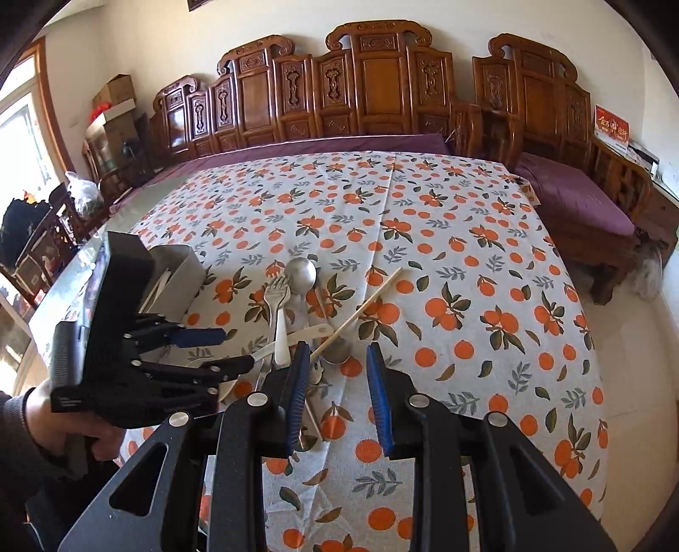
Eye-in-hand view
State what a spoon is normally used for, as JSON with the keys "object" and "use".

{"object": "spoon", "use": "scooping, stirring or eating food"}

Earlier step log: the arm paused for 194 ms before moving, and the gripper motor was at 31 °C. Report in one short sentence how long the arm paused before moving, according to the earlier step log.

The arm paused for 194 ms before moving.

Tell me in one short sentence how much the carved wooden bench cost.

I can't tell the bench's price from a photo.

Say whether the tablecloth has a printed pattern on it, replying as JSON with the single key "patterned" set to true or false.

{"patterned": true}

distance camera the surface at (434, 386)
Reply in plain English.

From the lens, the surface at (434, 386) is about 0.218 m away.

